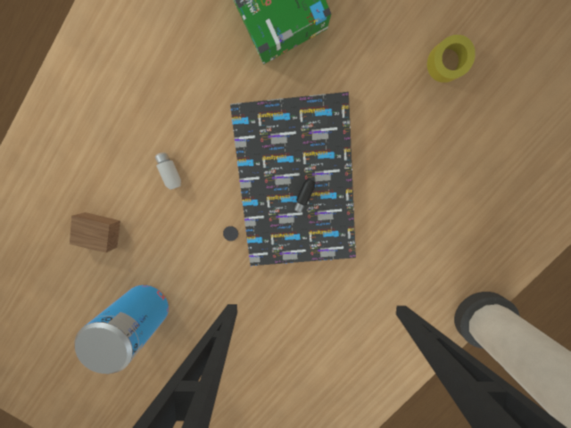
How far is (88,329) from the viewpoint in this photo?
328 millimetres

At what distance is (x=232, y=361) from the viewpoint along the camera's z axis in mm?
459

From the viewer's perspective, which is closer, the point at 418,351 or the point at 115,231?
the point at 115,231

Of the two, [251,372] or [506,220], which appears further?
[251,372]

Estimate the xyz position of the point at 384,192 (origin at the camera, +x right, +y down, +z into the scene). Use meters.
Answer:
(0.146, -0.032, 0.395)

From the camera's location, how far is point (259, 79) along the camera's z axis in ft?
1.210

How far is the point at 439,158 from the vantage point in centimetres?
38.3

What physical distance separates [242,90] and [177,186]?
0.164m

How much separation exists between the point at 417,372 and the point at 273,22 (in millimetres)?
569

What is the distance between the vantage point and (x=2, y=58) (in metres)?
0.986

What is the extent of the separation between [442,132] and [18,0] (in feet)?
4.760

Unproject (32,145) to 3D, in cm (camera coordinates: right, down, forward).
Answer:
(-37.5, -10.1, 39.5)

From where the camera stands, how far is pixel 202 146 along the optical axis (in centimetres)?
38.9

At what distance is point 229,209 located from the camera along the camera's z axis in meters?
0.406

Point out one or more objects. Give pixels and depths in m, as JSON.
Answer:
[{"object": "box", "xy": [282, 23], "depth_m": 0.319}, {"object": "can", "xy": [121, 330], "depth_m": 0.333}, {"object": "book", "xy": [281, 169], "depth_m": 0.378}, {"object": "block", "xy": [94, 232], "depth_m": 0.392}, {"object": "coin", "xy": [230, 233], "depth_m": 0.412}, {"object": "plug", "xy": [304, 195], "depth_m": 0.367}]

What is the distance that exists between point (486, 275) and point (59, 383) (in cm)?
75.1

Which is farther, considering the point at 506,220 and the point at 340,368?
the point at 340,368

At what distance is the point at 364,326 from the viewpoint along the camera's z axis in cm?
44.0
